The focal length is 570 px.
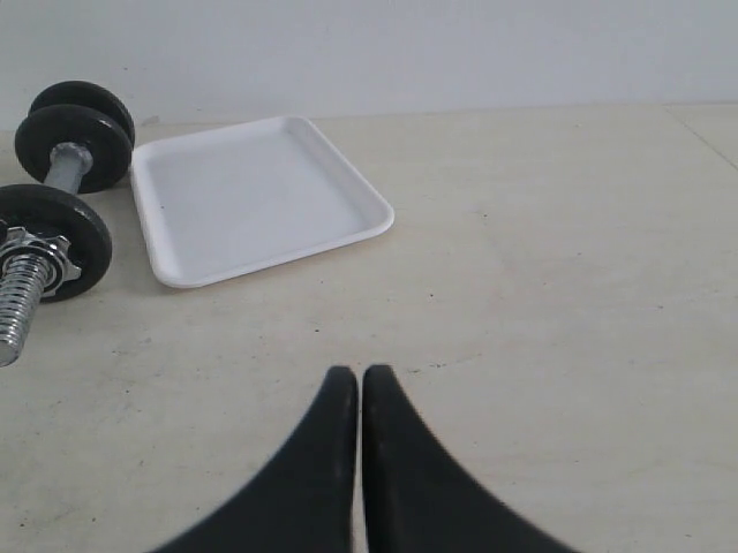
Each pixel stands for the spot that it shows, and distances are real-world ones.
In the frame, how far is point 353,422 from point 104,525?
24.5cm

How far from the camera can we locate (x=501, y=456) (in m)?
0.298

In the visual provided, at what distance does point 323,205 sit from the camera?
504 mm

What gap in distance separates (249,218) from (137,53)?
257 mm

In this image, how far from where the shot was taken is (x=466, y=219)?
0.482 meters

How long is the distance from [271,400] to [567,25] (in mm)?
504

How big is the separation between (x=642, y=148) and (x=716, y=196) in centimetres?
10.1

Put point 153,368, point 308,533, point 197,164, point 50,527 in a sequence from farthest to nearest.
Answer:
point 197,164, point 153,368, point 50,527, point 308,533

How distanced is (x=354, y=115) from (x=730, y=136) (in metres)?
0.398

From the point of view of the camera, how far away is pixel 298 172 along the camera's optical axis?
21.91 inches

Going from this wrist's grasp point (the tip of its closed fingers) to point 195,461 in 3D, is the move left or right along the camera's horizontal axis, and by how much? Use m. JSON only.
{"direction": "left", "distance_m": 0.090}

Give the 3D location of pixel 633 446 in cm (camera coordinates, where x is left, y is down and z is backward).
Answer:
(-13.9, 10.2, -30.0)

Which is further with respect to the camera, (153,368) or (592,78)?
(592,78)

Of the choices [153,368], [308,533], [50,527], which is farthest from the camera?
[153,368]

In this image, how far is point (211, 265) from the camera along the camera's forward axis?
439 mm

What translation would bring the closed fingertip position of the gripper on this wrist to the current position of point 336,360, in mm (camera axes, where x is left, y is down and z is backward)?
(19, 36, -237)

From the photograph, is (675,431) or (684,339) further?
(684,339)

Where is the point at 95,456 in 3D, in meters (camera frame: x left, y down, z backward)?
(0.146, 0.110, -0.308)

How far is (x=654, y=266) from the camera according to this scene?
0.423 meters

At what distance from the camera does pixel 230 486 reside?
0.290m

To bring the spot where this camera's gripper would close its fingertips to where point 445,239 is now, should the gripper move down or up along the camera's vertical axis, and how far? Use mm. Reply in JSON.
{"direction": "up", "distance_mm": 43}

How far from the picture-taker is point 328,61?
62.1cm

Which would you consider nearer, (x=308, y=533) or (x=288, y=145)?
(x=308, y=533)

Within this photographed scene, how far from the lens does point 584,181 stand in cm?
52.9

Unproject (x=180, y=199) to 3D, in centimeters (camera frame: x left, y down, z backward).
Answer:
(17.1, -4.8, -52.1)

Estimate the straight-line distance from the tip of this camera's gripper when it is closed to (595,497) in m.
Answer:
0.212

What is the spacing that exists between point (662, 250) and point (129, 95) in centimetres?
55.5
